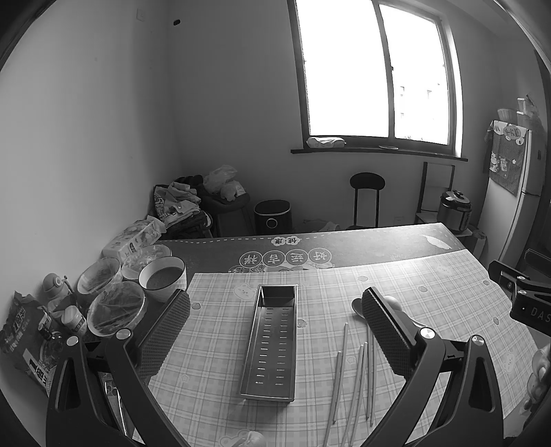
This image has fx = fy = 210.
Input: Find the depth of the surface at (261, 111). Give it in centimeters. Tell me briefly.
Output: It's roughly 119.5 cm from the lens.
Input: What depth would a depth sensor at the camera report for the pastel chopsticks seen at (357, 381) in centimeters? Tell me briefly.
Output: The pastel chopsticks seen at (357, 381) sits about 29.0 cm away.
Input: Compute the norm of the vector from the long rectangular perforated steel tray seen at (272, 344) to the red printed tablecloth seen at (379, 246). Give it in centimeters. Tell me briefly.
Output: They're about 47.8 cm apart.
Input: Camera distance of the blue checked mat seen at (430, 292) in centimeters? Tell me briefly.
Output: 43.8 cm from the camera.
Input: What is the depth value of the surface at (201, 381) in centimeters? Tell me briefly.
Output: Approximately 31.8 cm.
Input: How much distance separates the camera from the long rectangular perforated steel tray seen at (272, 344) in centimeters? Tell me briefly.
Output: The long rectangular perforated steel tray seen at (272, 344) sits about 39.6 cm away.
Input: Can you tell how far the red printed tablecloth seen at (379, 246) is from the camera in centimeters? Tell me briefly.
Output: Somewhere near 65.3 cm.
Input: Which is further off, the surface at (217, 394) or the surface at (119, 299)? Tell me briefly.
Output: The surface at (119, 299) is the farther one.
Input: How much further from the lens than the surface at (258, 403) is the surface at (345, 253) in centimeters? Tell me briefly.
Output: Estimated 36.1 cm.
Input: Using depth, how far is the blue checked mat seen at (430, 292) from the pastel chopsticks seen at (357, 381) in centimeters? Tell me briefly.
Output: approx 32.6 cm
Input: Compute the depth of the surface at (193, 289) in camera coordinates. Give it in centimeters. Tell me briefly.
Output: 55.8 cm.
